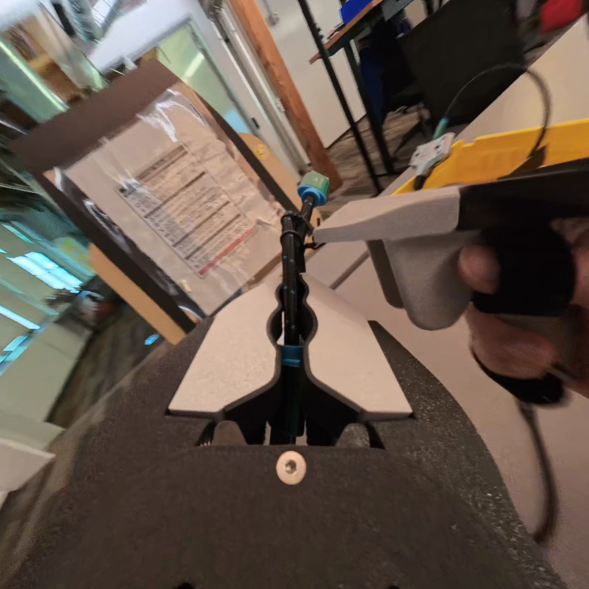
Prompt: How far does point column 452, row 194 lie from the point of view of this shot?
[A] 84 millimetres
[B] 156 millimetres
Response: [A] 84 millimetres

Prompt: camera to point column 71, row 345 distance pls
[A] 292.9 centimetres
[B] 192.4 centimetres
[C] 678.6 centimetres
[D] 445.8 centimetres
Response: [D] 445.8 centimetres

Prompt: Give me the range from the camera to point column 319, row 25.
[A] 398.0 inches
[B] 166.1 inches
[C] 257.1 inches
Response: [B] 166.1 inches

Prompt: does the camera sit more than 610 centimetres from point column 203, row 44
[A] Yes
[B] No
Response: [B] No

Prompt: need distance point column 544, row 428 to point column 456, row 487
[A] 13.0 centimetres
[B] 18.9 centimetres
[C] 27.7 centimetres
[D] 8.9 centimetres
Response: [C] 27.7 centimetres

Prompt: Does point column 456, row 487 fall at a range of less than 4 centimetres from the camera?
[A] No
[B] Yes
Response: [A] No

